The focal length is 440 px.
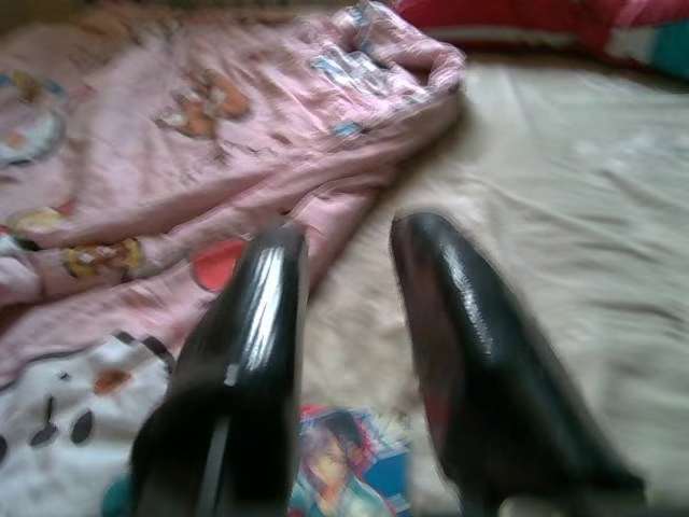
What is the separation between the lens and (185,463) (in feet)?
0.207

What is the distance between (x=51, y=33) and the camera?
93.4cm

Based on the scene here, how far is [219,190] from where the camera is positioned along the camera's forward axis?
1.621 ft

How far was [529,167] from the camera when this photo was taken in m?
0.572

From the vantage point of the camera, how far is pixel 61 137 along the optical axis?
0.647 meters

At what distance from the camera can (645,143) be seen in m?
0.593

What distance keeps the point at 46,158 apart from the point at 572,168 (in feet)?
2.405

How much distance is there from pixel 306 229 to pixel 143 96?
50.3 cm

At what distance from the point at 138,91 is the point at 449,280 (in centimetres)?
82.8

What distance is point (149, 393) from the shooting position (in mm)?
311

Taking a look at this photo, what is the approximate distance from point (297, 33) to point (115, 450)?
91.6 cm

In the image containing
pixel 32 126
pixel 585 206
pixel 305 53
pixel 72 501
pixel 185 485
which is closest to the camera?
pixel 185 485

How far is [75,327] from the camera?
0.382 metres

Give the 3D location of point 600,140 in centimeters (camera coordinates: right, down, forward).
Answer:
(36.8, -16.4, 60.6)

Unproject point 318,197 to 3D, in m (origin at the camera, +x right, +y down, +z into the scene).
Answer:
(-0.027, -0.065, 0.486)

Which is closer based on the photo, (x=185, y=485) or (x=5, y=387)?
(x=185, y=485)

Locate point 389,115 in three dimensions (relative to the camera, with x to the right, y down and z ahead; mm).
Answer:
(62, -183, 561)

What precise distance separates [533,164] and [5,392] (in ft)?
2.017

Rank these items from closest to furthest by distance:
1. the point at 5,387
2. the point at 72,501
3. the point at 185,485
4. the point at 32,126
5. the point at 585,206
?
the point at 185,485 → the point at 72,501 → the point at 5,387 → the point at 585,206 → the point at 32,126

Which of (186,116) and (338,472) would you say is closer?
(338,472)

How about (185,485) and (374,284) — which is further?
(374,284)

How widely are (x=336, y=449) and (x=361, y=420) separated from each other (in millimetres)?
28

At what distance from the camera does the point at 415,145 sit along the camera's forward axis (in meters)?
0.581
